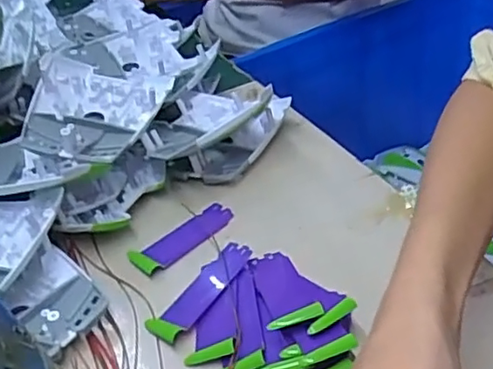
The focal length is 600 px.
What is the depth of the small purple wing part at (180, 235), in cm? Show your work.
Opposite edges: (134, 265), (231, 211)
Actual size ≈ 8.1 cm
Size in the image = √((231 − 134)² + (265 − 211)²) = 111 px
Depth = focal length × actual size ÷ size in the image = 600 × 8.1 ÷ 111 = 43.8 cm
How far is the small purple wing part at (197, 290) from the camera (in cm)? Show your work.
Opposite edges: (155, 336), (248, 247)
Actual size ≈ 8.0 cm
Size in the image = √((248 − 155)² + (336 − 247)²) = 129 px
Depth = focal length × actual size ÷ size in the image = 600 × 8.0 ÷ 129 = 37.2 cm
